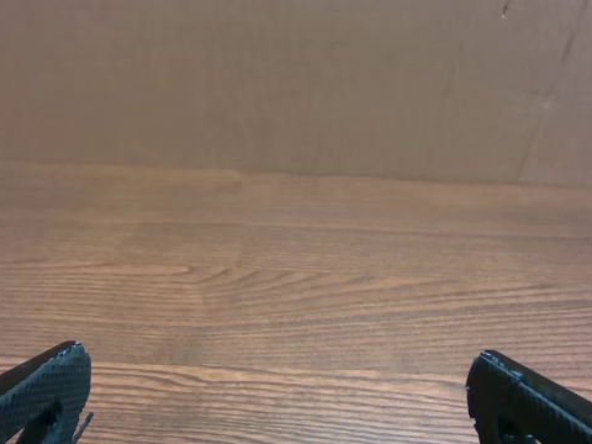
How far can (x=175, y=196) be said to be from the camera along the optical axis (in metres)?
0.52

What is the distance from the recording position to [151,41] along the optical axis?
508 mm

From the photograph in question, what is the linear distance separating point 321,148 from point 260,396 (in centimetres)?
39.5

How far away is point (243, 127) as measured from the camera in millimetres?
573

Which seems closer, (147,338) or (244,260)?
(147,338)

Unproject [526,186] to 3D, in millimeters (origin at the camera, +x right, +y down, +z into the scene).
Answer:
(353, -54, 625)

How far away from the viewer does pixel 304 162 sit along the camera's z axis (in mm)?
603

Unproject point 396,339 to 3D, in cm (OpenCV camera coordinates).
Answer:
(8.2, 9.7, 33.1)

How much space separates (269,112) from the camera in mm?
562

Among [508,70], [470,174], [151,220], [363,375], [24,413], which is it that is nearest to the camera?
[24,413]

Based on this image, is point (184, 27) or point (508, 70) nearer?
point (184, 27)

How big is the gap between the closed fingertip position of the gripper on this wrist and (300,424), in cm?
19.2

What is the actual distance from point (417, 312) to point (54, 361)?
327mm

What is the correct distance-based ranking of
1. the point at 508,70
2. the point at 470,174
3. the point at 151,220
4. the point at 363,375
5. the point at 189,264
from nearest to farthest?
the point at 363,375, the point at 189,264, the point at 151,220, the point at 508,70, the point at 470,174

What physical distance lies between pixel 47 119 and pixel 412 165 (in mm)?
538

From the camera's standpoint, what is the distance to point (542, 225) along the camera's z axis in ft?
1.71

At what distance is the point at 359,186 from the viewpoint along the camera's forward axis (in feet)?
1.92

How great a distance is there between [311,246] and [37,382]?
376 mm

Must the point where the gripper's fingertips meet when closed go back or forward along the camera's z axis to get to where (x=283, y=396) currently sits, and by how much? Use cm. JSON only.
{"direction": "forward", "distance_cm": 18.2}

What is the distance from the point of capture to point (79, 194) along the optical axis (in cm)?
51.2

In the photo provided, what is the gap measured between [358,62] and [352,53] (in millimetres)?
14

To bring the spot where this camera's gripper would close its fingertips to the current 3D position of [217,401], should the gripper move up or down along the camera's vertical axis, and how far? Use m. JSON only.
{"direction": "down", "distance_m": 0.088}

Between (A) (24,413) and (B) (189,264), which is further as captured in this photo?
(B) (189,264)

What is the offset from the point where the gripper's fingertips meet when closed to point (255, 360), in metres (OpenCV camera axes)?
(-0.026, 0.071, 0.206)

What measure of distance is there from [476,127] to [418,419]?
0.45 m

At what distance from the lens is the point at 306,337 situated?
1.070ft

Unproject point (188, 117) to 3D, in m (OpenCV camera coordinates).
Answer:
(-0.153, -0.148, 0.563)
